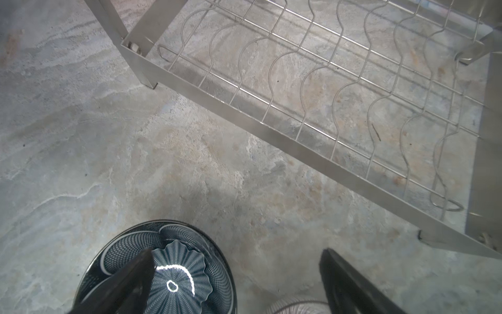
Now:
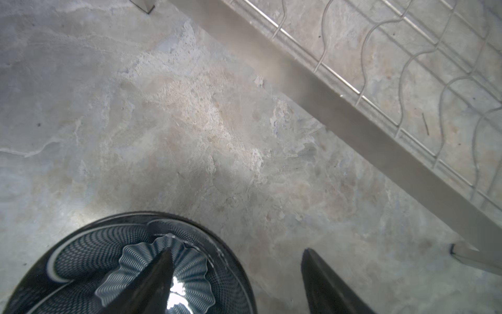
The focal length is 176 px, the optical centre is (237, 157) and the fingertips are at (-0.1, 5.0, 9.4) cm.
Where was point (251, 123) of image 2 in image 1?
[232, 152]
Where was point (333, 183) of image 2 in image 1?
[303, 190]
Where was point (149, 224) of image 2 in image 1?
[161, 231]
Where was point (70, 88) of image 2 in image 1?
[105, 147]
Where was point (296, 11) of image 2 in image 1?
[258, 66]
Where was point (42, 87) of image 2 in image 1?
[87, 149]
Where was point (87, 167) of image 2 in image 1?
[117, 200]
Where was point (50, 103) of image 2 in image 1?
[92, 159]
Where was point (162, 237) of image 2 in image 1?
[171, 243]
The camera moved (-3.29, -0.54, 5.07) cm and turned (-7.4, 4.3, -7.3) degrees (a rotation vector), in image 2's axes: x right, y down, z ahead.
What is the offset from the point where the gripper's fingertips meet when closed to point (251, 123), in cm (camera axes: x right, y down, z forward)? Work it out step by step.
Match in image 1: (232, 152)
Lens distortion: small
Corrected for the turn = (232, 152) rotated by (7.4, -4.3, 7.3) degrees = (221, 128)
Shift in x = 221 - 251 = -30 px
Pixels from centre = 221 - 237 = -16 px
Depth = (focal length * move right - pixels from centre * move ahead) / shift = (176 * (-3.29) - (-16) * 5.07) / (-30) = (-579.04 - (-81.12)) / (-30) = -497.92 / (-30) = 16.6 cm
Right of the camera ≈ 1.3 cm
Down from the camera ≈ -3.0 cm
From the fingertips = (right, down, depth) - fingertips = (1.3, -3.0, 16.6) - (-0.1, 5.0, 9.4) = (1.4, -8.0, 7.2) cm
Between the fingers? no
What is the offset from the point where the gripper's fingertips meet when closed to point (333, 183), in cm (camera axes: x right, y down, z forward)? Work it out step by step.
Match in image 1: (303, 190)
Lens distortion: small
Corrected for the turn = (303, 190) rotated by (7.4, -4.3, 7.3) degrees = (284, 173)
Shift in x = 284 - 333 = -49 px
Pixels from centre = 284 - 237 = 47 px
Depth = (focal length * move right - pixels from centre * move ahead) / shift = (176 * (-3.29) - 47 * 5.07) / (-49) = (-579.04 - 238.29) / (-49) = -817.33 / (-49) = 16.7 cm
Right of the camera ≈ 9.2 cm
Down from the camera ≈ 2.3 cm
From the fingertips = (right, down, depth) - fingertips = (9.2, 2.3, 16.7) - (-0.1, 5.0, 9.4) = (9.3, -2.7, 7.3) cm
Between the fingers? no
